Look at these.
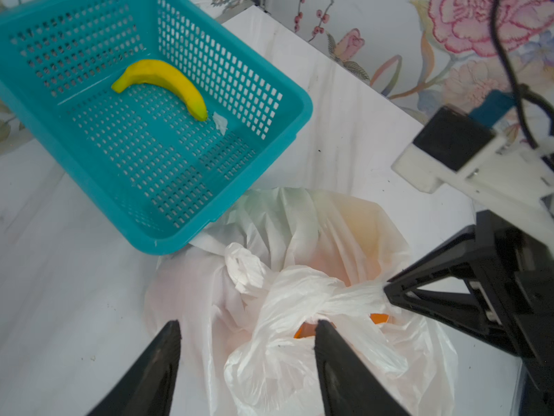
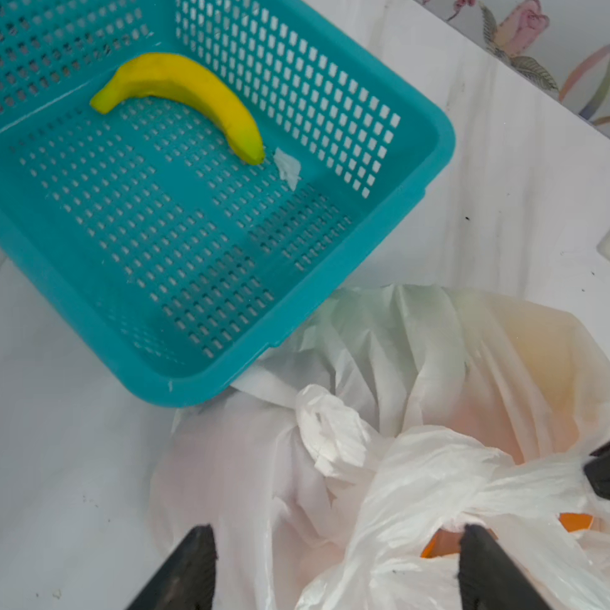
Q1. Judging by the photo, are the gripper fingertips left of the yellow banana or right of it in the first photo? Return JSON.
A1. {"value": "right"}

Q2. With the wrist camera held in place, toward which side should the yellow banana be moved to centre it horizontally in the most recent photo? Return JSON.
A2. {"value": "right"}

